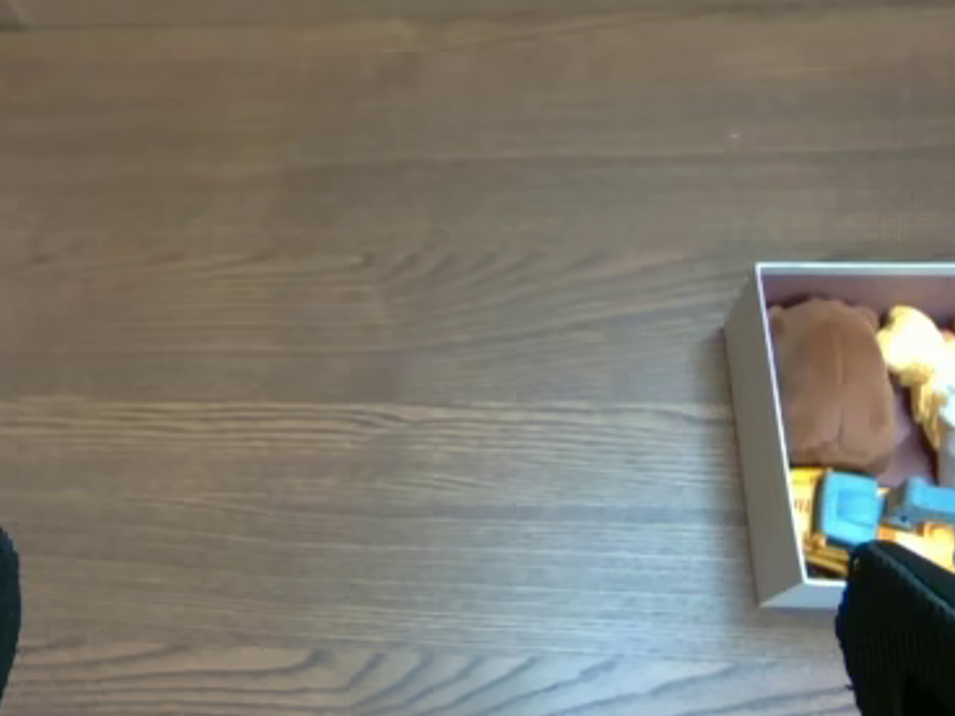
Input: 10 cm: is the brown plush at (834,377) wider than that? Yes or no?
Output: No
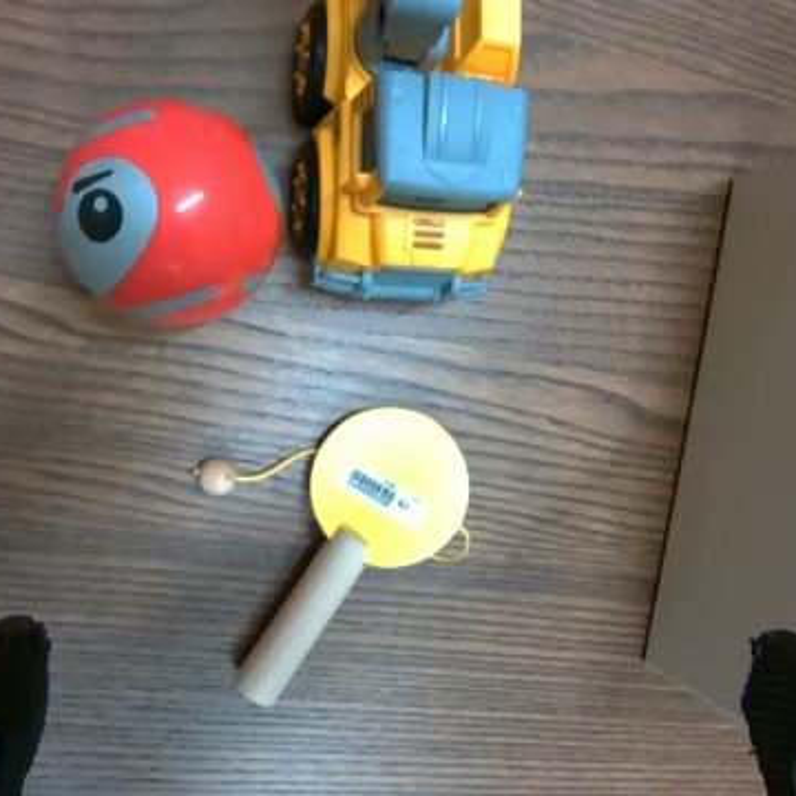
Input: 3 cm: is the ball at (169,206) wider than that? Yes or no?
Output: Yes
